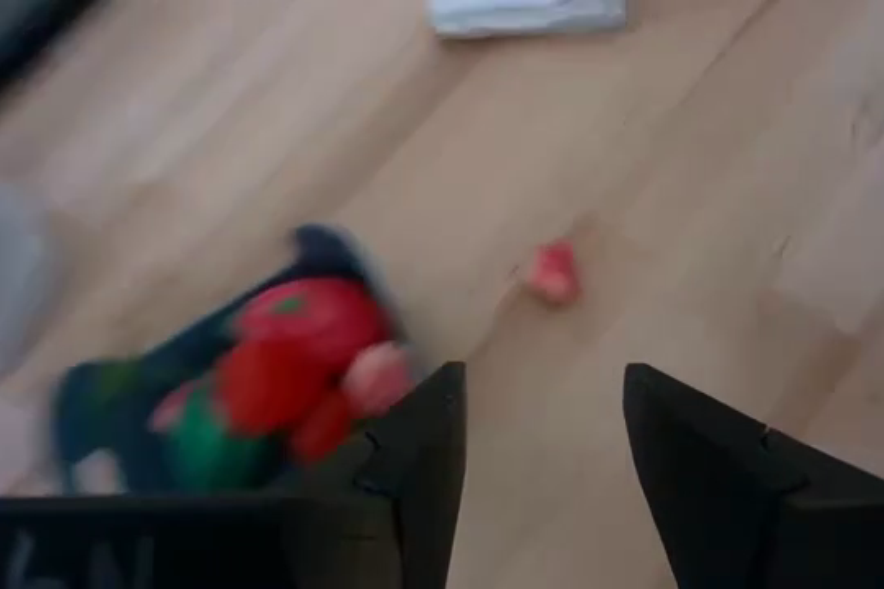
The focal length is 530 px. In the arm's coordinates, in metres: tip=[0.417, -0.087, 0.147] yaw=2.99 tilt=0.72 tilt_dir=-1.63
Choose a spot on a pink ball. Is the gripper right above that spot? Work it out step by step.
Pink ball: at (375, 385)
Where the gripper would land: (549, 452)
Gap right in the picture ≈ -0.072 m
Gap up in the picture ≈ 0.025 m
Picture right, in the arm's axes = (cos(yaw), sin(yaw)) = (cos(2.99), sin(2.99)) = (-0.989, 0.151)
Picture up, in the arm's axes = (-sin(yaw), cos(yaw)) = (-0.151, -0.989)
Move = gap right * picture right + gap up * picture up = -0.072 * (-0.989, 0.151) + 0.025 * (-0.151, -0.989) = (0.067, -0.036) m
New position = tip + move = (0.417, -0.087) + (0.067, -0.036) = (0.484, -0.123) m
Length of the move = sqrt(0.067^2 + (-0.036)^2) = 0.076 m
Lined up (within 0.02 m)? 0.076 >= 0.02, so no
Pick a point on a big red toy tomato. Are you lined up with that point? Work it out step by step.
Big red toy tomato: at (321, 311)
Where the gripper would land: (549, 452)
Gap right in the picture ≈ -0.097 m
Gap up in the picture ≈ 0.056 m
Picture right, in the arm's axes = (cos(yaw), sin(yaw)) = (cos(2.99), sin(2.99)) = (-0.989, 0.151)
Picture up, in the arm's axes = (-sin(yaw), cos(yaw)) = (-0.151, -0.989)
Move = gap right * picture right + gap up * picture up = -0.097 * (-0.989, 0.151) + 0.056 * (-0.151, -0.989) = (0.087, -0.070) m
New position = tip + move = (0.417, -0.087) + (0.087, -0.070) = (0.504, -0.157) m
Length of the move = sqrt(0.087^2 + (-0.070)^2) = 0.112 m
Lined up (within 0.02 m)? 0.112 >= 0.02, so no
